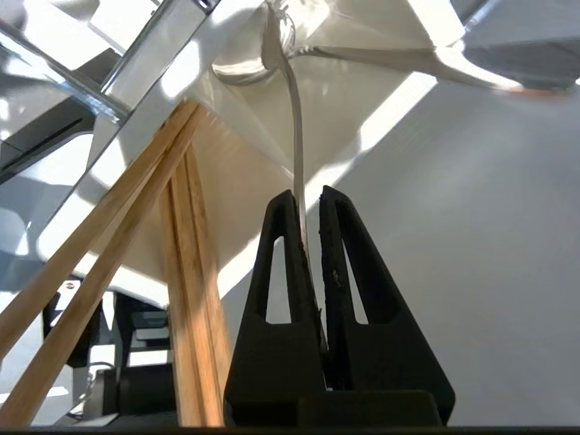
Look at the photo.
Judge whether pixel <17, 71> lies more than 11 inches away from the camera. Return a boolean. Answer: True
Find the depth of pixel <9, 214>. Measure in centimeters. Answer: It's 47.5 centimeters away.
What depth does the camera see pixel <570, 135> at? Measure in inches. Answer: Somewhere near 6.5 inches.
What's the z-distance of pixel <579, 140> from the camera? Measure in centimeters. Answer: 16.3 centimeters.
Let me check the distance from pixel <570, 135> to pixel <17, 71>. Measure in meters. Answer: They're about 0.746 meters apart.
